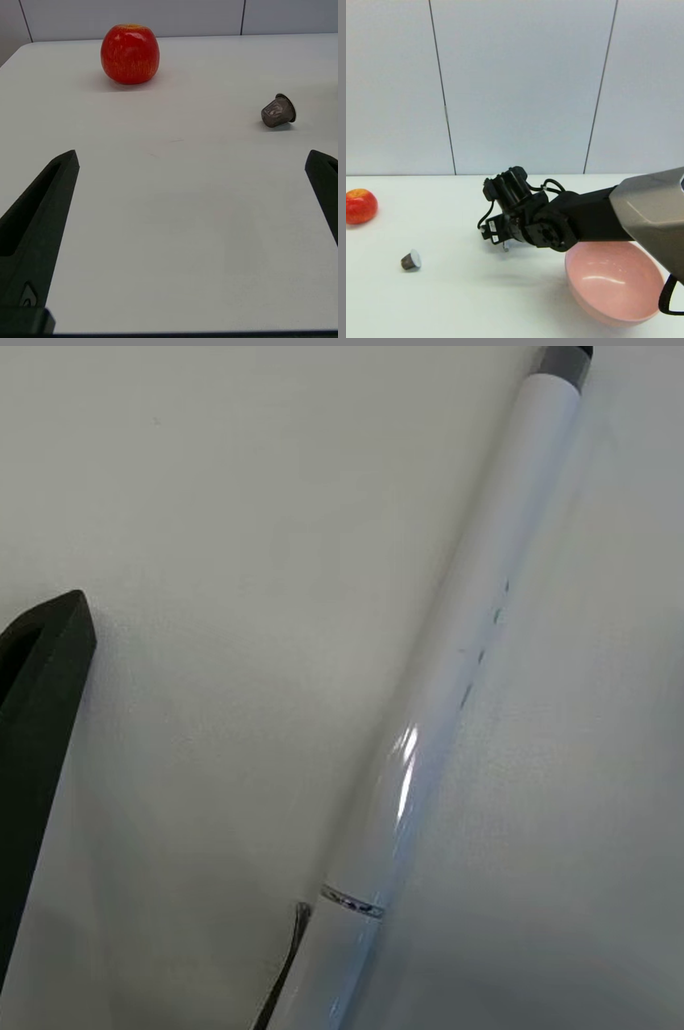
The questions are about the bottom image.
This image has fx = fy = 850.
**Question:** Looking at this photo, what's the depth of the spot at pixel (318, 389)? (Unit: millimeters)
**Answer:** Approximately 139mm

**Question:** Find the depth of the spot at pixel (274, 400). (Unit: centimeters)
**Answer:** Approximately 13.8cm

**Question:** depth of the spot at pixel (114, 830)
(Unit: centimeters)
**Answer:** Approximately 12.8cm

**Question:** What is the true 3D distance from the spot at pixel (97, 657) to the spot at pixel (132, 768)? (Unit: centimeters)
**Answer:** Approximately 1.8cm

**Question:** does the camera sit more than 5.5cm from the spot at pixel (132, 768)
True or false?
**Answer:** True

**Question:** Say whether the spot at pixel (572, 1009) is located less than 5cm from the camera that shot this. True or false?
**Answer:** False

